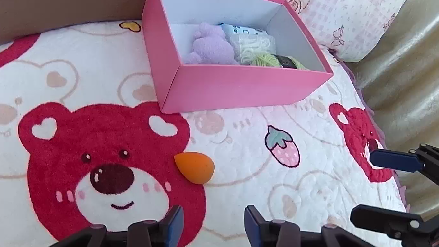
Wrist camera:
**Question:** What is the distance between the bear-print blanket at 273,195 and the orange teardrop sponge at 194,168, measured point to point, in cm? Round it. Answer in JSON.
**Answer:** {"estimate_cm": 13}

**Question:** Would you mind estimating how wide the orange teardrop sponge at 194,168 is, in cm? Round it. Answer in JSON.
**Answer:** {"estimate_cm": 5}

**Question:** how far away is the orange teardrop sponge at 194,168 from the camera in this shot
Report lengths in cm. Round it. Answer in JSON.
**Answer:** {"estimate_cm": 30}

